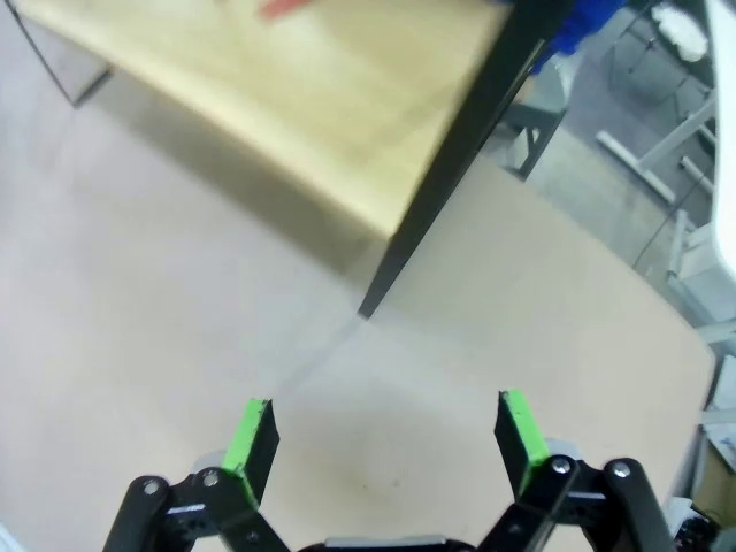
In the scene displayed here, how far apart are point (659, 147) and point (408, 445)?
171.2cm

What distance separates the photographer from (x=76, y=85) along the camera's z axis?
376mm

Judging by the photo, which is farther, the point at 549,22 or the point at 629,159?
the point at 629,159

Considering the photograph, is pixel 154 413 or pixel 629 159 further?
pixel 629 159

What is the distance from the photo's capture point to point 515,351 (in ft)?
1.171

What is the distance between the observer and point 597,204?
1420mm

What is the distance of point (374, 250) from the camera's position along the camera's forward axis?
365 millimetres

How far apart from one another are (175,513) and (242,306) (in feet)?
0.859

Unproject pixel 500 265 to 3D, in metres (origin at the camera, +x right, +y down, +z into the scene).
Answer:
(0.124, -0.020, 0.375)

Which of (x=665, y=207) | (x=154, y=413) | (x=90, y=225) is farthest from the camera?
(x=665, y=207)

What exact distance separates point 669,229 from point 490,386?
1.676 meters

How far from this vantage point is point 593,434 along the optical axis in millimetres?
345

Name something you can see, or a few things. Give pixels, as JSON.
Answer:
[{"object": "leg", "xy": [460, 173]}]

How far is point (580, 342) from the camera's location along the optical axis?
0.366 meters

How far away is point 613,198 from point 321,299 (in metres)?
1.539

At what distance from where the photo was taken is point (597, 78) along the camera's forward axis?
1.606 m

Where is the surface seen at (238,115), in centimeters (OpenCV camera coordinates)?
(-6.9, -9.1, 20.0)

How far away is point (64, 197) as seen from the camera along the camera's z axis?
1.127 ft
